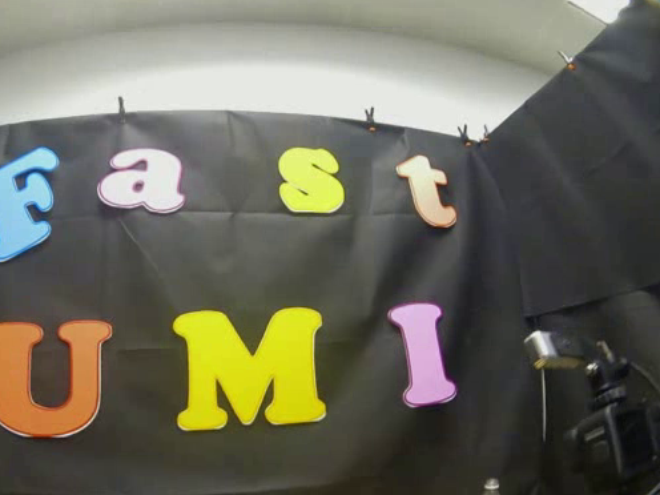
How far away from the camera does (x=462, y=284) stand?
1134 millimetres

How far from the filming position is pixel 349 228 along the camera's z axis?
112.3cm

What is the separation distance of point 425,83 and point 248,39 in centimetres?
75.9

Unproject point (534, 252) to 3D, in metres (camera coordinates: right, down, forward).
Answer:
(0.619, -0.023, 1.184)

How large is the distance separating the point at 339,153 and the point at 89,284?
79.1cm

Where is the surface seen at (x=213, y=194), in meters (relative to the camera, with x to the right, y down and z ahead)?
(-0.277, -0.153, 1.020)

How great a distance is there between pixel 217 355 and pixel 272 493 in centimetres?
36.5

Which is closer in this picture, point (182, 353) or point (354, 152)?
point (182, 353)

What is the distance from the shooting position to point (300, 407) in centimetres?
86.3

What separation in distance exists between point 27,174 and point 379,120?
1129 millimetres

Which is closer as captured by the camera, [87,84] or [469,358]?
[469,358]

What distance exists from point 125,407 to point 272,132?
0.903 meters

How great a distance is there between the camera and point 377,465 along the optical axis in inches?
34.03

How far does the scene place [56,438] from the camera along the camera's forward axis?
64.2 centimetres

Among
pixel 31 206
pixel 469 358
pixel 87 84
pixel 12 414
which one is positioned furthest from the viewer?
pixel 87 84

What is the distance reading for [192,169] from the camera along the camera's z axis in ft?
3.386

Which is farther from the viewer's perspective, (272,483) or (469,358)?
(469,358)

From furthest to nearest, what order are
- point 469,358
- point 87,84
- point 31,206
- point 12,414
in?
point 87,84 > point 469,358 > point 31,206 > point 12,414

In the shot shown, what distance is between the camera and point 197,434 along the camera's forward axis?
2.485ft

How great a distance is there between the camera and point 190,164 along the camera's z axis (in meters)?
1.038

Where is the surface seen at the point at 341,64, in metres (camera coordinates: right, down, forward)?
(0.108, -0.872, 1.650)

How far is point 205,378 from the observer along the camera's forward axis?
820 mm

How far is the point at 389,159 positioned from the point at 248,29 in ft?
3.499
